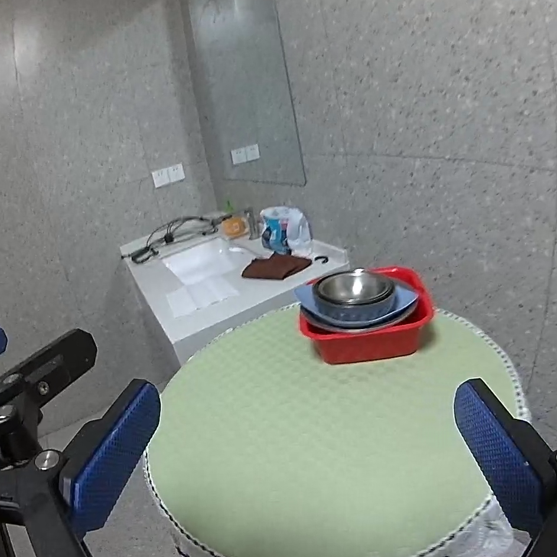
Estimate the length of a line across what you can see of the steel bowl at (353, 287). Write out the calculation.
Real size ~ 13.1 cm
Edges: (313, 295), (394, 295)
Size in pixels = 394 - 313 = 81 px
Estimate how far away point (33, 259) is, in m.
1.481
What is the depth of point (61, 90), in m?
1.335
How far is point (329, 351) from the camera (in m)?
0.561
